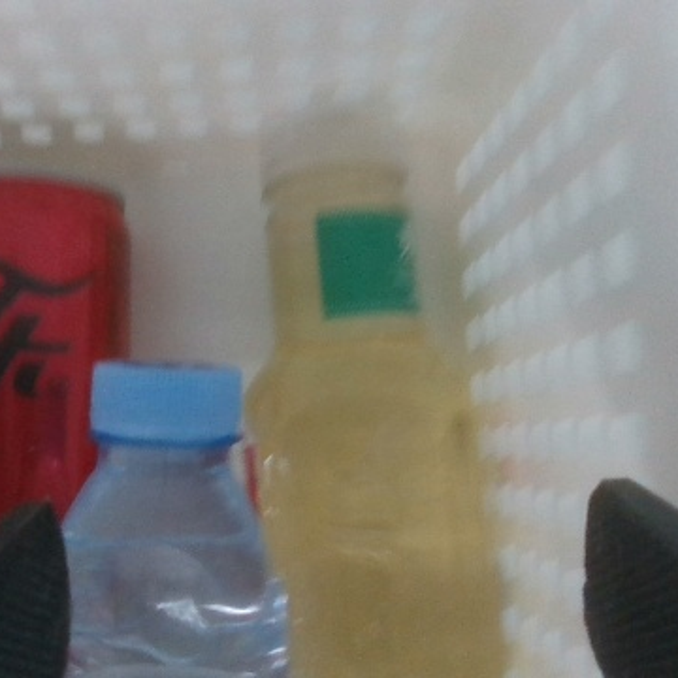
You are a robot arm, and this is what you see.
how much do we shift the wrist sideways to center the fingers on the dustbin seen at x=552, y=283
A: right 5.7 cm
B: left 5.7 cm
A
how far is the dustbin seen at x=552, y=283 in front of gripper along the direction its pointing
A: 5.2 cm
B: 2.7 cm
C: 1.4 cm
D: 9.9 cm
D
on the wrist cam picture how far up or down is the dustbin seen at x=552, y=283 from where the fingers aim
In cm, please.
Up 1.0 cm.
